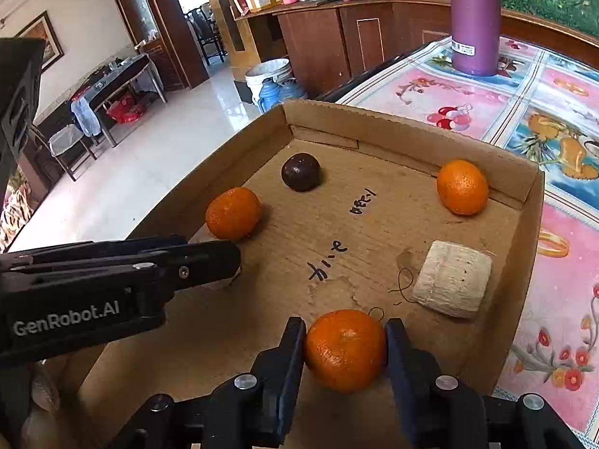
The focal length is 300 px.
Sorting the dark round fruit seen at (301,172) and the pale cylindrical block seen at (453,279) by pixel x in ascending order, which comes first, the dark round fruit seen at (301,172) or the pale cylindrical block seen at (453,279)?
the dark round fruit
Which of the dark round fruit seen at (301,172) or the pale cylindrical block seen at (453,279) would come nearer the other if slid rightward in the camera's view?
the dark round fruit
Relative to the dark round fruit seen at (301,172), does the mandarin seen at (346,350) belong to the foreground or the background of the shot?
the foreground
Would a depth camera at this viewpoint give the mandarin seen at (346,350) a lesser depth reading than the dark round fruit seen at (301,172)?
yes
